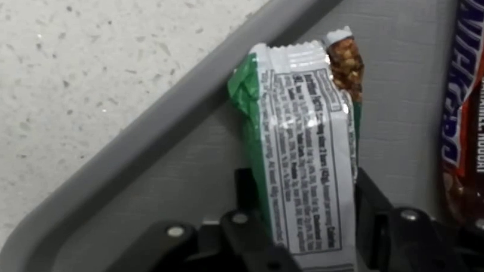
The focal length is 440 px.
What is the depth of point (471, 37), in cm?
16.9
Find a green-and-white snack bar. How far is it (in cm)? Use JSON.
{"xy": [306, 119], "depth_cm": 14.3}
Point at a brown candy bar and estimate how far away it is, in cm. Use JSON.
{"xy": [482, 89], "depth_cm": 16.9}
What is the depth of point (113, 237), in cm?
19.7
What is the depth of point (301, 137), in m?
0.144
